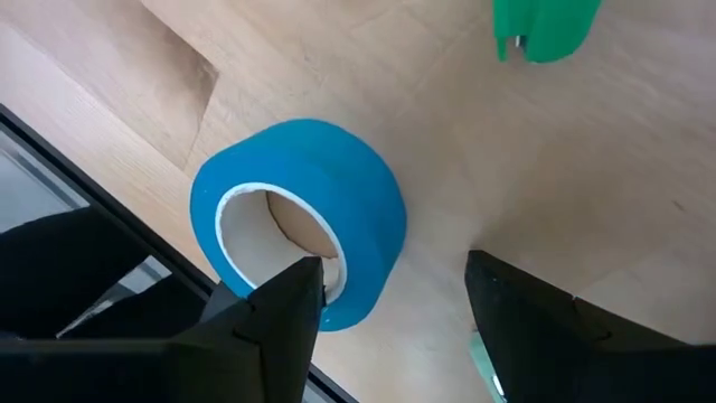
point-to-point distance the blue tape roll at [298, 218]–the point at [152, 46]: 6.9 centimetres
the blue tape roll at [298, 218] z-depth: 12.3 centimetres
the point at [121, 30] camera distance: 11.1 centimetres
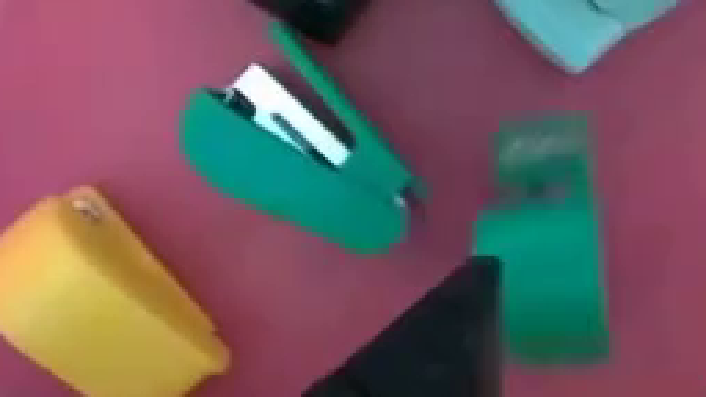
point-to-point distance the point at [423, 130]–the green staple remover at [541, 243]: 4.2 centimetres
the green staple remover at [541, 243] z-depth: 12.2 centimetres
the point at [404, 166] camera distance: 14.8 centimetres
